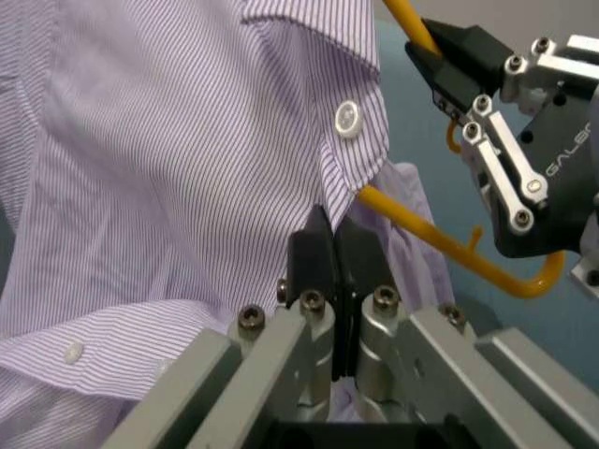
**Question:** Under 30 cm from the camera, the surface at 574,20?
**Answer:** no

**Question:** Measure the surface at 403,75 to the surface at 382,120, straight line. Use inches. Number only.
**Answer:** 17.6

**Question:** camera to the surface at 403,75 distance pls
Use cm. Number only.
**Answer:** 53.5

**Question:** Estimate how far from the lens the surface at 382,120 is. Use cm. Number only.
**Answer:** 14.6

